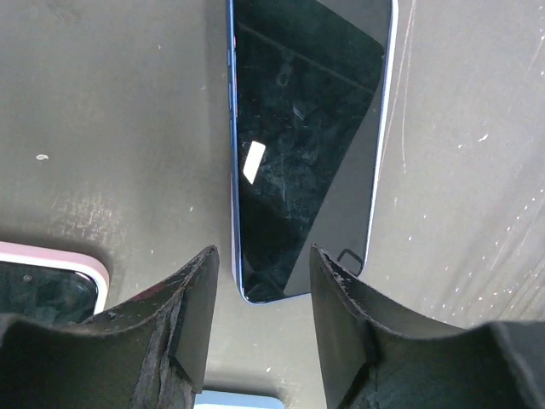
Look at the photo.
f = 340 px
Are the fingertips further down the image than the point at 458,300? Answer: no
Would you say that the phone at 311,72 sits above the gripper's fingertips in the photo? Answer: yes
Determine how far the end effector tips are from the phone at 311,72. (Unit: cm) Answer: 7.9 cm
